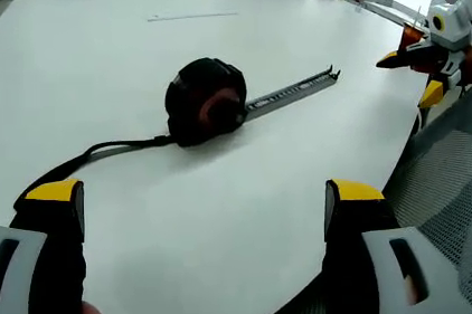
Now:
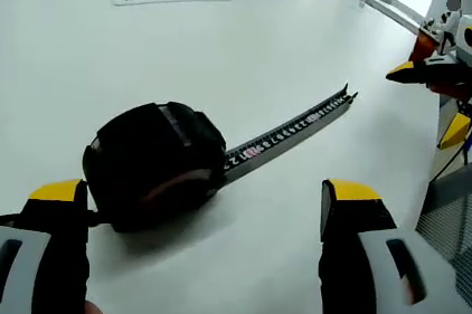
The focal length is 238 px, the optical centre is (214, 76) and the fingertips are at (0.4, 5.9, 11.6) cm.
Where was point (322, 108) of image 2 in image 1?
[312, 80]
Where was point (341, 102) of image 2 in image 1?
[328, 77]
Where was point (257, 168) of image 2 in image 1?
[267, 113]
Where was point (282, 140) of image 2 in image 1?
[282, 97]
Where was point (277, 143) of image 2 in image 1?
[280, 99]
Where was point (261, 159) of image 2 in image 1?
[269, 107]
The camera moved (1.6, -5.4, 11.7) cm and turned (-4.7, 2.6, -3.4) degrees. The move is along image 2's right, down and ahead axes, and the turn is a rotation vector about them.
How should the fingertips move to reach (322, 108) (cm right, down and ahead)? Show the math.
Match in image 1: (312, 80)
Lens distortion: small
With the camera's turn undone = (312, 80) rotated by (4.7, -2.6, 3.4) degrees = (300, 66)
Shift in y = 66 - 108 = -42 px
Pixels from centre = 66 - 76 = -10 px
Depth = (focal length * move down - pixels from centre * move ahead) / shift = (238 * (-5.4) - (-10) * 11.7) / (-42) = (-1285.2 - (-117)) / (-42) = -1168.2 / (-42) = 27.8 cm
Right of the camera: about 13.8 cm
Down from the camera: about 4.2 cm
Offset = (right, down, depth) - fingertips = (13.8, 4.2, 27.8) - (0.4, 5.9, 11.6) = (13.4, -1.7, 16.2) cm
If I closed now, would that point be between the fingertips? no
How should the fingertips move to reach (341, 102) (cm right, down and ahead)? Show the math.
Match in image 1: (328, 77)
Lens distortion: large, but it mostly cancels out here
With the camera's turn undone = (328, 77) rotated by (4.7, -2.6, 3.4) degrees = (316, 64)
Shift in y = 64 - 102 = -38 px
Pixels from centre = 64 - 76 = -12 px
Depth = (focal length * move down - pixels from centre * move ahead) / shift = (238 * (-5.4) - (-12) * 11.7) / (-38) = (-1285.2 - (-140.4)) / (-38) = -1144.8 / (-38) = 30.1 cm
Right of the camera: about 18.0 cm
Down from the camera: about 3.7 cm
Offset = (right, down, depth) - fingertips = (18.0, 3.7, 30.1) - (0.4, 5.9, 11.6) = (17.6, -2.2, 18.5) cm
If I closed now, would that point be between the fingertips? no
